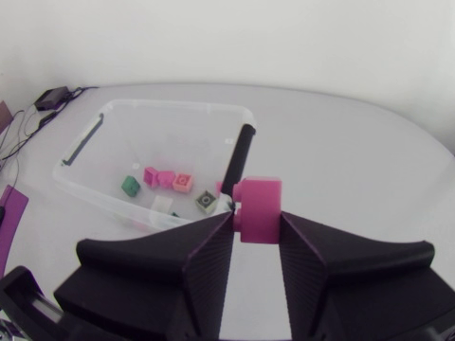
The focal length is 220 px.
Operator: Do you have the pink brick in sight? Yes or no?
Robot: yes
